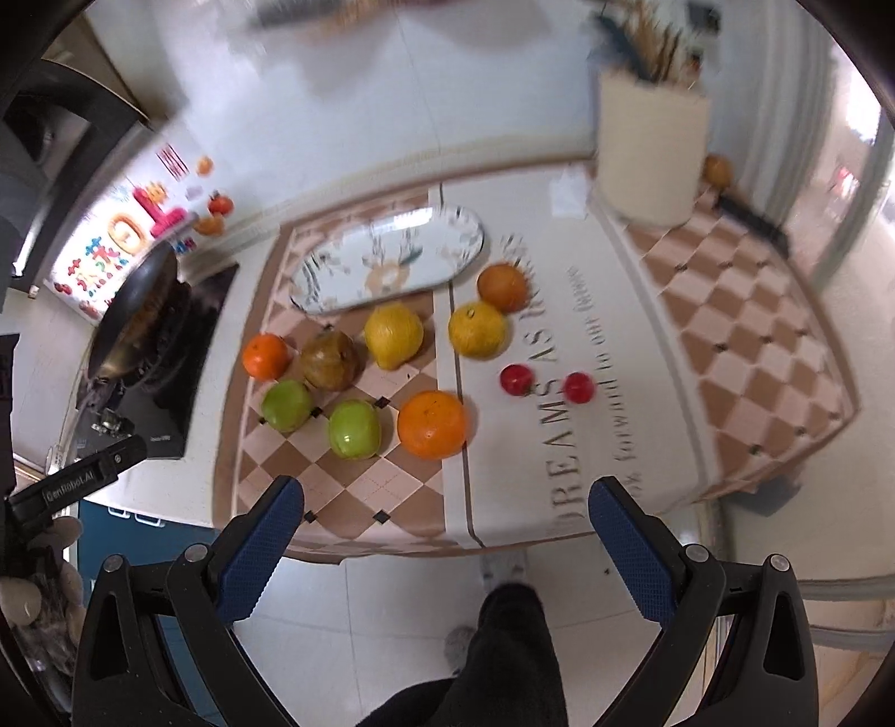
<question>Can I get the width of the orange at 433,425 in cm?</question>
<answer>around 6.2 cm</answer>
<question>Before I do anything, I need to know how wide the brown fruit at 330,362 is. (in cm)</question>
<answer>around 6.3 cm</answer>
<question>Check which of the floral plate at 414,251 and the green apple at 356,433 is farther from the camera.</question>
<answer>the floral plate</answer>
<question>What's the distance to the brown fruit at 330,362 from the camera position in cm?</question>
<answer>around 33.4 cm</answer>
